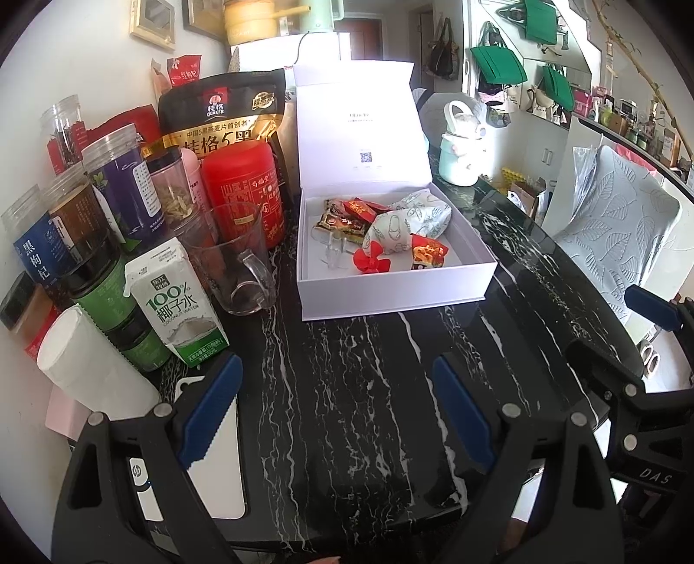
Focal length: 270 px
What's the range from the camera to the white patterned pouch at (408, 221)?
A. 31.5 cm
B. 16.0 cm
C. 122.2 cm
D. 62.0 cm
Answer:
A
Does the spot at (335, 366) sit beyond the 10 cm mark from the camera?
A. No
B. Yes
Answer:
B
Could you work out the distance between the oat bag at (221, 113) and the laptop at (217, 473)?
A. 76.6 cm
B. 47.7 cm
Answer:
B
